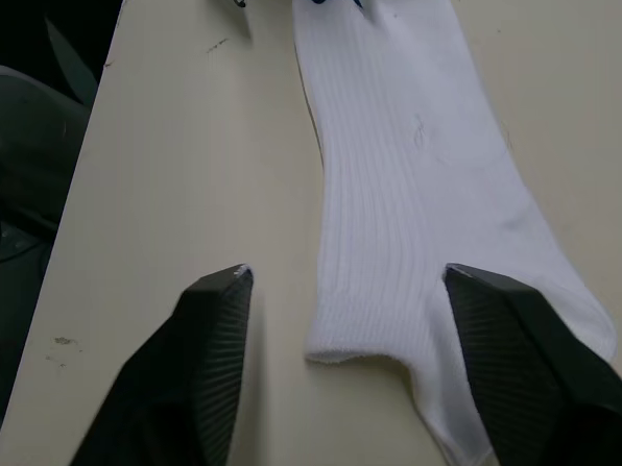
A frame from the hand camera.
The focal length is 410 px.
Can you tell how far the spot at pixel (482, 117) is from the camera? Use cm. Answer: ~17.2 cm
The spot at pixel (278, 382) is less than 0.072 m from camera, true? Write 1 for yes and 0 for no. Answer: 0
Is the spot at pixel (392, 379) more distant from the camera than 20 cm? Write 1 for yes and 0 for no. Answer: 0
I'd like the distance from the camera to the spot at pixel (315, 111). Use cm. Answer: ~16.3 cm
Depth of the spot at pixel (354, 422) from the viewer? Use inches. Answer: ~4.3 in
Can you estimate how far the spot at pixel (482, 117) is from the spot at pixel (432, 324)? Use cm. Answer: ~10.0 cm
